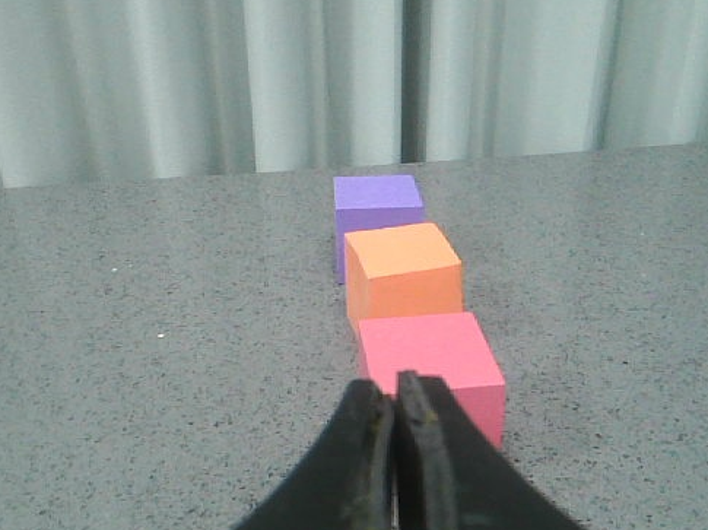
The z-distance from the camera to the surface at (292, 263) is 0.543 m.
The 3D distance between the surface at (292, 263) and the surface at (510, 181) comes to 0.247 m.
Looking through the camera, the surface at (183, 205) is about 0.641 m away.
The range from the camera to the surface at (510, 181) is 0.673 m.
